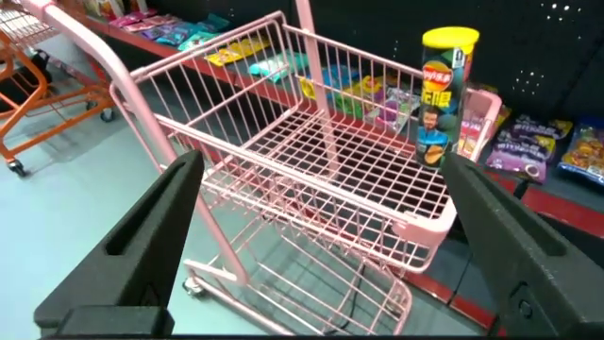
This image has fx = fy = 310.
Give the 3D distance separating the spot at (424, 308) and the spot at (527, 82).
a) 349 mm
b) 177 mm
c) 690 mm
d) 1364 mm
c
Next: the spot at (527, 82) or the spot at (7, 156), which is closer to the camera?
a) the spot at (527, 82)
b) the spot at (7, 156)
a
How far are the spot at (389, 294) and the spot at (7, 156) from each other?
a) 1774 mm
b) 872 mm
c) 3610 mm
a
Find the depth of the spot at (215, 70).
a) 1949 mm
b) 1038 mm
b
